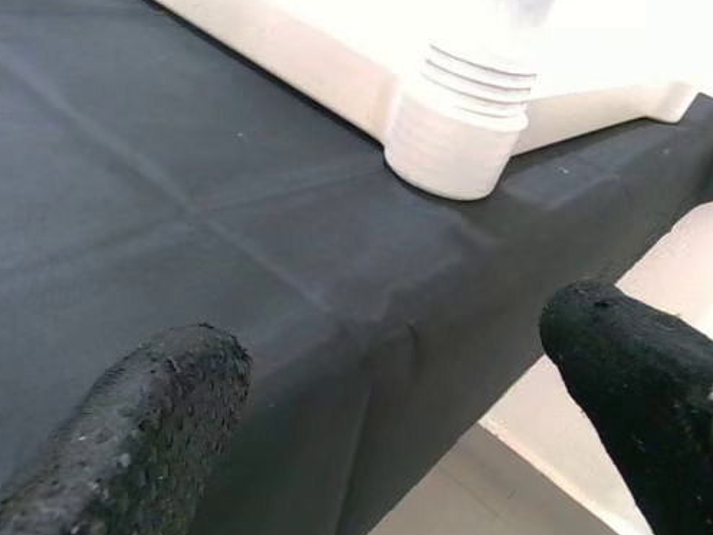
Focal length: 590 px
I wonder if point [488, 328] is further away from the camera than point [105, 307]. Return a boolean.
true
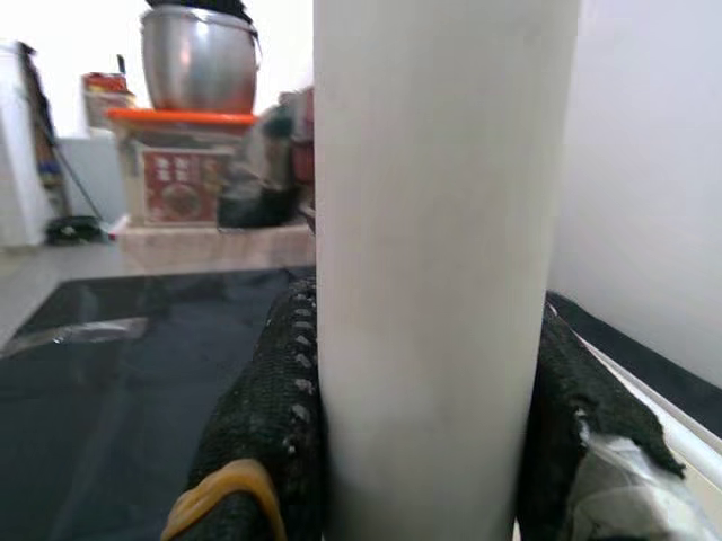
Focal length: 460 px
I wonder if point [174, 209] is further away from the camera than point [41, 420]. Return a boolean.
true
